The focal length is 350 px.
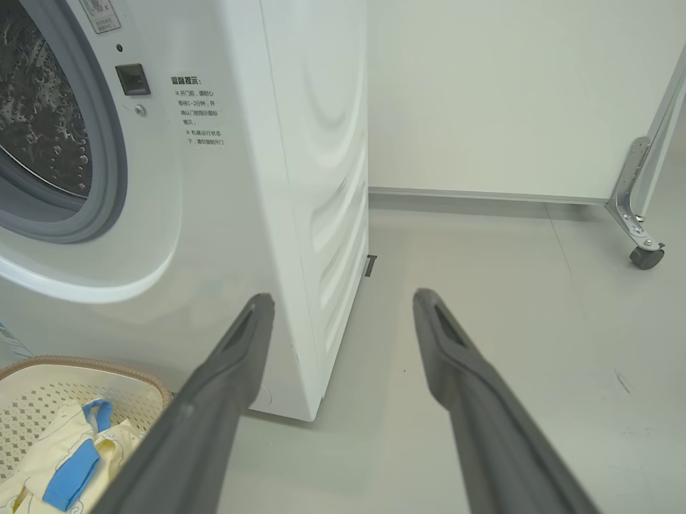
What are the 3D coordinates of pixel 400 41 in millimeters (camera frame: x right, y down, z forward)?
(123, -465, 759)

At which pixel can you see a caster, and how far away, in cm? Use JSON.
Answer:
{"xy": [646, 255], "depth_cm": 74.5}

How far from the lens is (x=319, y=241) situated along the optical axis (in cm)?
42.1

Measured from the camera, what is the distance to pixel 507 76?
0.76m

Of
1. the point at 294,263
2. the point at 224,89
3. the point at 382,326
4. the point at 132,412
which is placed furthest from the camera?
the point at 382,326

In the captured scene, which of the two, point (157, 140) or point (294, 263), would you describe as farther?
point (294, 263)

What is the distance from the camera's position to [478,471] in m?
0.07

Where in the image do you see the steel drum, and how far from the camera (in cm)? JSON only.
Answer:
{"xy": [9, 108], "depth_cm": 44.4}

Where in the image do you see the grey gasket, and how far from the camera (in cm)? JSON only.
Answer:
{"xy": [102, 178], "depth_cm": 32.3}

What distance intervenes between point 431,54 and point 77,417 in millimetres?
884

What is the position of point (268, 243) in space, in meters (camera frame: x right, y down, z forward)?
(-0.064, -0.012, 0.305)

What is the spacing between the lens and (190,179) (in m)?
0.28

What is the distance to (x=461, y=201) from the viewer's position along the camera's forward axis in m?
1.04

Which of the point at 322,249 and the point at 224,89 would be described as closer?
the point at 224,89

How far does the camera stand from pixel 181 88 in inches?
9.30

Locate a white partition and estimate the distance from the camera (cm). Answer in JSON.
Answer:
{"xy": [496, 108], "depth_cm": 80.5}

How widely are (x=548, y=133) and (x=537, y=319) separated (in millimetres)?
444

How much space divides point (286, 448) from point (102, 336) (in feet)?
0.98

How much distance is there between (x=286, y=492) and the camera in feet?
1.49

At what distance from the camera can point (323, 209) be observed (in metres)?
0.42

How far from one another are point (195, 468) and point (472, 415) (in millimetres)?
53
